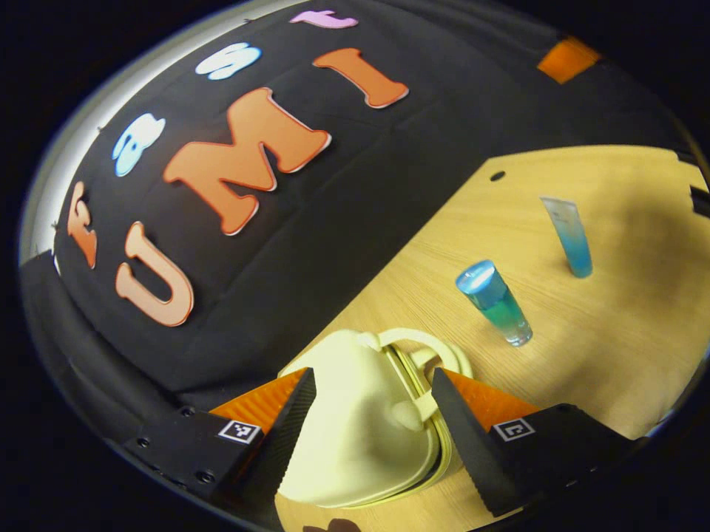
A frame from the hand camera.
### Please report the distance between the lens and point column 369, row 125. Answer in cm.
Depth: 52.5 cm.

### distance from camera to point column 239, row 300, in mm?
Somewhere near 611 mm.

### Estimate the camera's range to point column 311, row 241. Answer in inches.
Roughly 24.2 in.

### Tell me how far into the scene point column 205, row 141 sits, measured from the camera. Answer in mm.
Maybe 440 mm.

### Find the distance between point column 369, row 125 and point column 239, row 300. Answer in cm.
Around 64.7 cm.

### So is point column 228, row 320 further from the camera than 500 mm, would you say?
Yes

